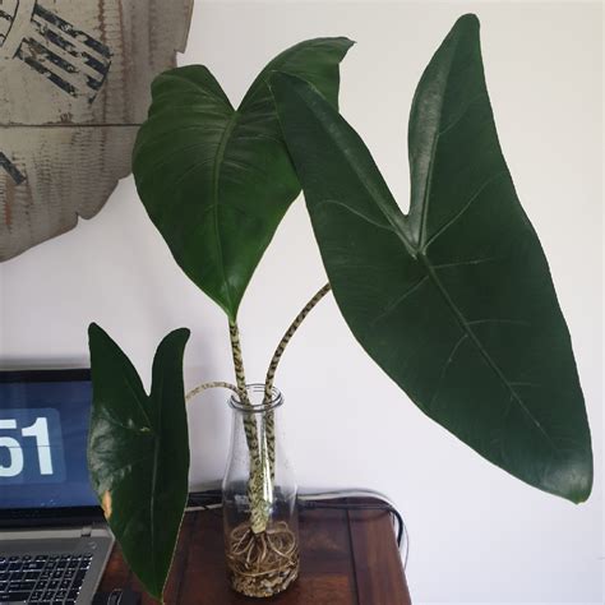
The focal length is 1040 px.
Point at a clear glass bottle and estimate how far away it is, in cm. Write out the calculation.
Pixel: (258, 499)
Opposite edges: (255, 384), (263, 596)
Span in pixels = √((263 − 255)² + (596 − 384)²) = 212 px
Real span ≈ 23.6 cm
Depth = focal length × real span / span in pixels = 1040 × 23.6 / 212 = 115.8 cm
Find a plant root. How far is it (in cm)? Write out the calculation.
Pixel: (262, 559)
Opposite edges: (232, 587), (292, 532)
Span in pixels = √((292 − 232)² + (587 − 532)²) = 81 px
Real span ≈ 9.1 cm
Depth = focal length × real span / span in pixels = 1040 × 9.1 / 81 = 116.8 cm
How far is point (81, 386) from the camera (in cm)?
129.3
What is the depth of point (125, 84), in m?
1.20
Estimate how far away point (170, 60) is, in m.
1.19
